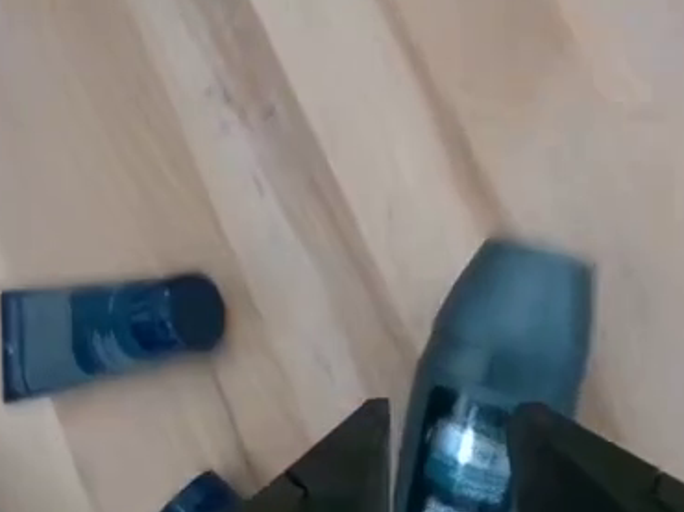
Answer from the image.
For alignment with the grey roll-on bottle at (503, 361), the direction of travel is right.
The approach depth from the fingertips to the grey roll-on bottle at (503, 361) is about 49 mm.
